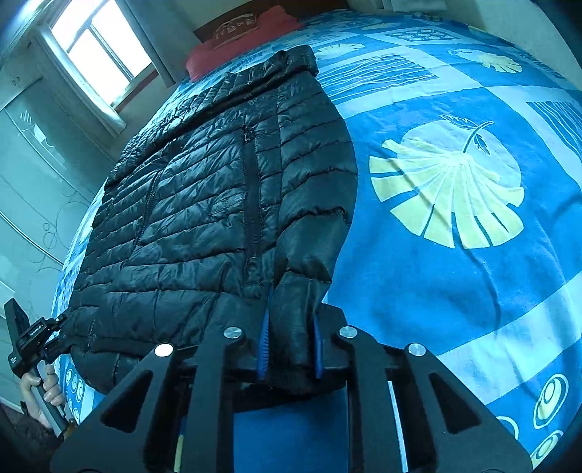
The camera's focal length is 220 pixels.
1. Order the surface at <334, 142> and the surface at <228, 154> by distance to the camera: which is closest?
surface at <334, 142>
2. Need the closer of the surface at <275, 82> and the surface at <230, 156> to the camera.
surface at <230, 156>
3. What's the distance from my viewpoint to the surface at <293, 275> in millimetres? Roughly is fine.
105
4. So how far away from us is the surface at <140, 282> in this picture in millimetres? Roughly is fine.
171
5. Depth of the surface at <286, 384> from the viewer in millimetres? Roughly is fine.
79
